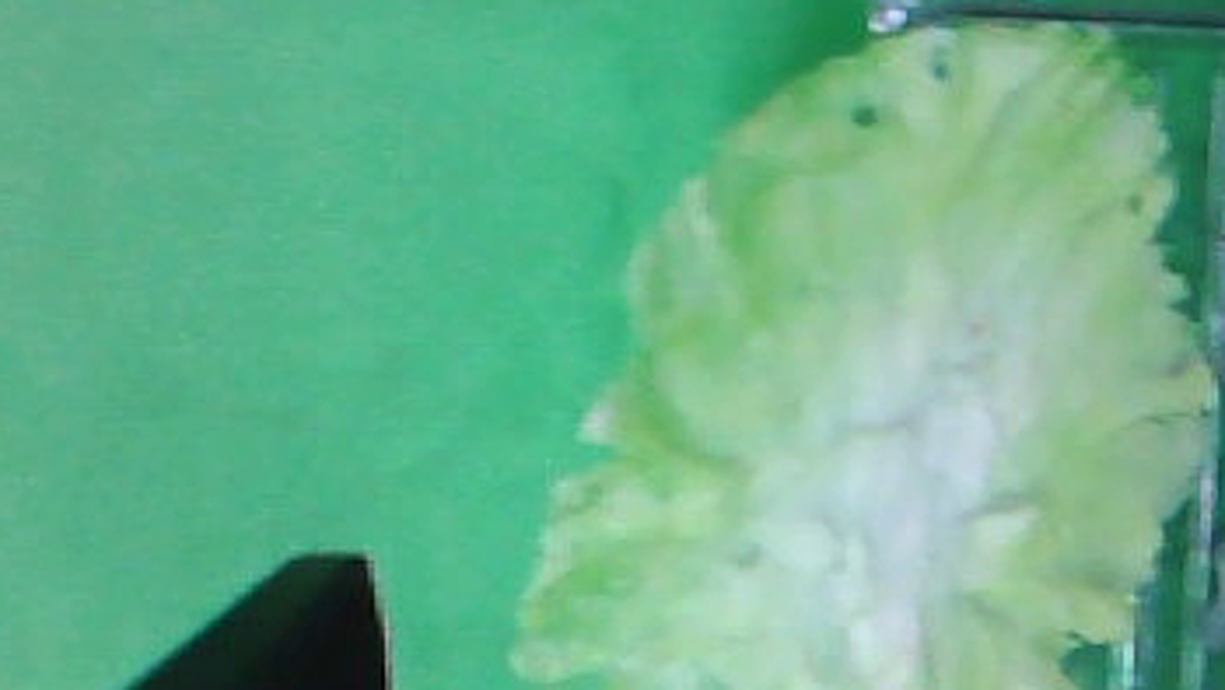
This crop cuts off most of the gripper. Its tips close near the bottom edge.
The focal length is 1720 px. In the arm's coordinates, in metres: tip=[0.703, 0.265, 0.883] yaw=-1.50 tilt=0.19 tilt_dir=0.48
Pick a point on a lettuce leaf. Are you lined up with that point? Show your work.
Lettuce leaf: pixel (901, 429)
Where the gripper would land: (886, 332)
Gap right in the image ≈ 0.002 m
Gap up in the image ≈ -0.014 m
Image right, in the arm's axes = (cos(yaw), sin(yaw)) = (cos(-1.50), sin(-1.50)) = (0.071, -0.997)
Image up, in the arm's axes = (-sin(yaw), cos(yaw)) = (0.997, 0.071)
Move = gap right × image right + gap up × image up = 0.002 × (0.071, -0.997) + (-0.014) × (0.997, 0.071) = (-0.014, -0.003) m
New position = tip + move = (0.703, 0.265) + (-0.014, -0.003) = (0.689, 0.262) m
Distance to move = √((-0.014)² + (-0.003)²) = 0.014 m
Lined up (within 0.02 m)? 0.014 < 0.02, so yes
